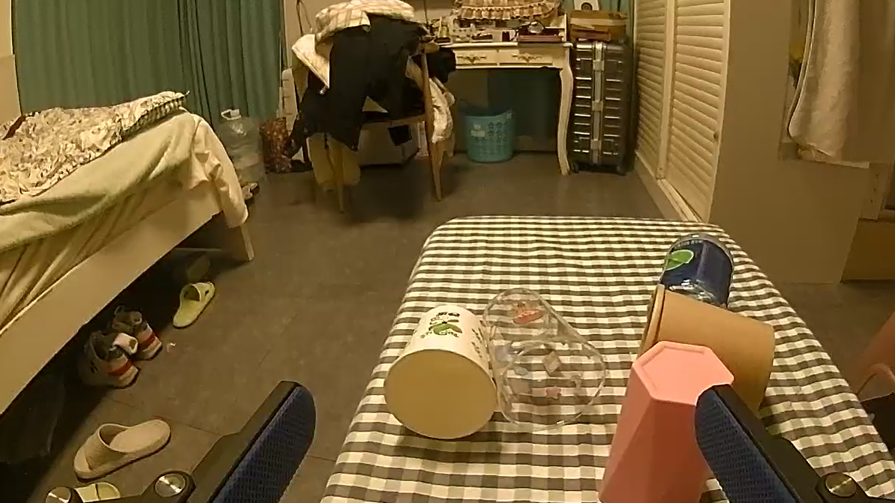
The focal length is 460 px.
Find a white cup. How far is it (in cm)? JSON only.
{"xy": [439, 390], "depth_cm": 27.3}
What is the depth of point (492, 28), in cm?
229.2
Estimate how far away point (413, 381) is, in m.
0.271
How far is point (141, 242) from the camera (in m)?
1.001
